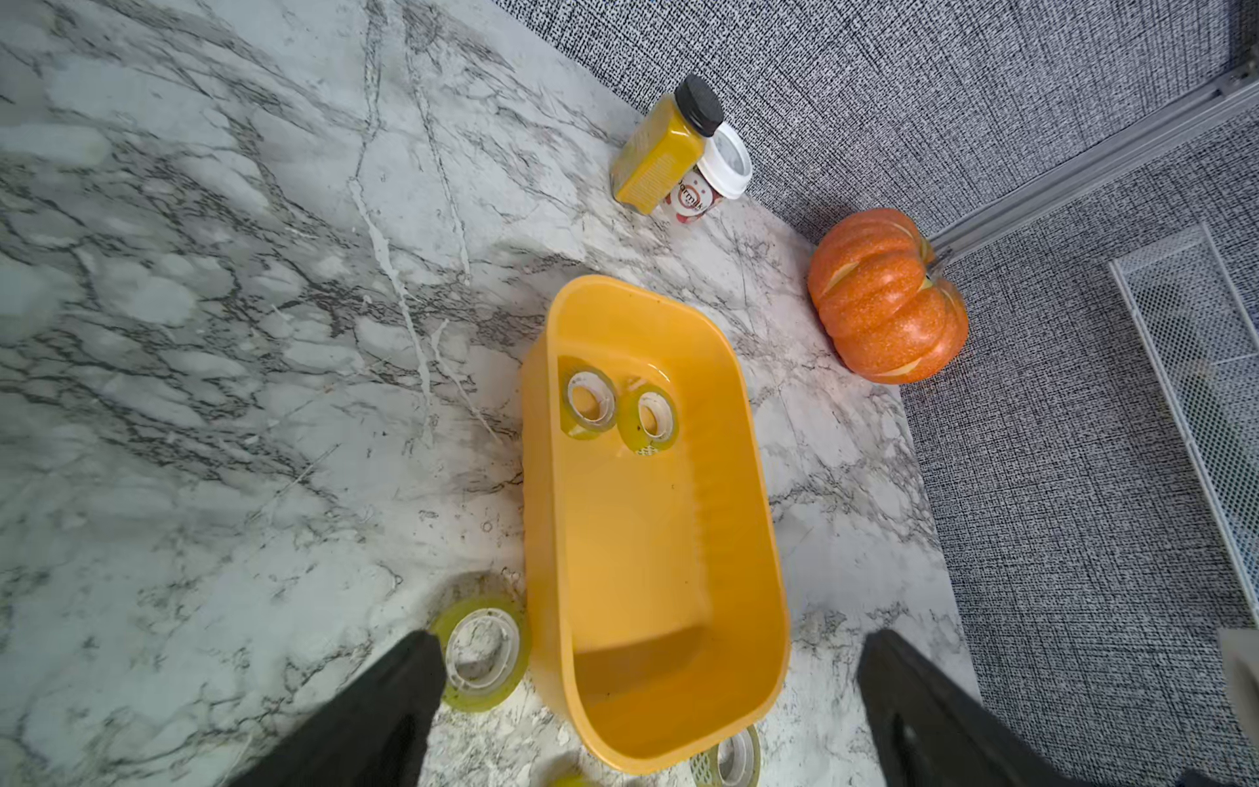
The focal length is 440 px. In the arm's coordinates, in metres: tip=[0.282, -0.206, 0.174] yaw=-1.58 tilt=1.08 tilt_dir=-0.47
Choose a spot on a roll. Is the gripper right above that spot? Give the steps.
Roll: at (482, 627)
Going straight down, the gripper lands at: (425, 635)
Gap right in the image ≈ 0.026 m
Gap up in the image ≈ 0.003 m
Image right, in the arm's axes = (cos(yaw), sin(yaw)) = (cos(-1.58), sin(-1.58)) = (-0.009, -1.000)
Image up, in the arm's axes = (-sin(yaw), cos(yaw)) = (1.000, -0.009)
Move = gap right × image right + gap up × image up = 0.026 × (-0.009, -1.000) + 0.003 × (1.000, -0.009) = (0.003, -0.026) m
Goal = tip + move = (0.282, -0.206) + (0.003, -0.026) = (0.285, -0.232) m
Distance to move = √(0.003² + (-0.026)²) = 0.026 m
Lined up (within 0.02 m)? 0.026 ≥ 0.02, so no
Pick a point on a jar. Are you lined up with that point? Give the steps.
Jar: at (719, 178)
Going straight down, the gripper lands at: (425, 635)
Gap right in the image ≈ 0.158 m
Gap up in the image ≈ 0.334 m
Image right, in the arm's axes = (cos(yaw), sin(yaw)) = (cos(-1.58), sin(-1.58)) = (-0.009, -1.000)
Image up, in the arm's axes = (-sin(yaw), cos(yaw)) = (1.000, -0.009)
Move = gap right × image right + gap up × image up = 0.158 × (-0.009, -1.000) + 0.334 × (1.000, -0.009) = (0.333, -0.161) m
Goal = tip + move = (0.282, -0.206) + (0.333, -0.161) = (0.615, -0.367) m
Distance to move = √(0.333² + (-0.161)²) = 0.370 m
Lined up (within 0.02 m)? 0.370 ≥ 0.02, so no
